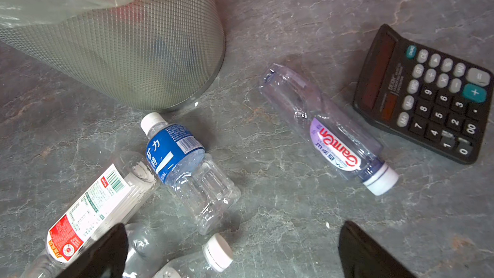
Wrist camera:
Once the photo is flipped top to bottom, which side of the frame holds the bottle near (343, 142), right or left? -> Right.
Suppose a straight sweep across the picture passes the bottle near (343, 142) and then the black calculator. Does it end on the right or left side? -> Right.
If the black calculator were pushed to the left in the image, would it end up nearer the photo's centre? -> Yes.
